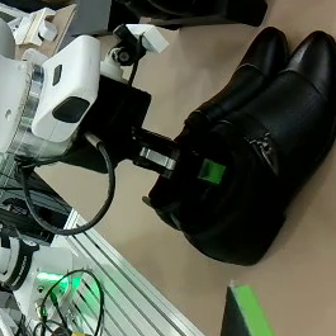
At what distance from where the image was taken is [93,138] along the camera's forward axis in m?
0.404

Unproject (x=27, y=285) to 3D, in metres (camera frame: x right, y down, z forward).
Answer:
(-0.334, 0.288, 1.048)

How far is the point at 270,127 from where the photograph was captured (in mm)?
447

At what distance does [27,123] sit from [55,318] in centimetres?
78.3

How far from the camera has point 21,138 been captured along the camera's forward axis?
1.205 feet

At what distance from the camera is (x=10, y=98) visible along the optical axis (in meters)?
0.353

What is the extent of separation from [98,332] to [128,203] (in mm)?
342

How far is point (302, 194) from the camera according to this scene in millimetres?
474

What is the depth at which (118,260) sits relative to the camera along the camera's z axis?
3.153 ft

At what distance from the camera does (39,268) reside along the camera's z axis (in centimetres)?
104.7

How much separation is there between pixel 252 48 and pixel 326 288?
11.93 inches

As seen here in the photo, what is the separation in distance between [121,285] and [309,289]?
0.562 metres

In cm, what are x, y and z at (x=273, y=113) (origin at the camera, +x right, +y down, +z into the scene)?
(10.7, -5.4, 45.5)

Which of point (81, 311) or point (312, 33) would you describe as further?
point (81, 311)

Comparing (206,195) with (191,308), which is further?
(191,308)

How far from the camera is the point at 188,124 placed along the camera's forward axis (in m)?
0.505

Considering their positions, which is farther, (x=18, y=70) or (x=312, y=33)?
(x=312, y=33)
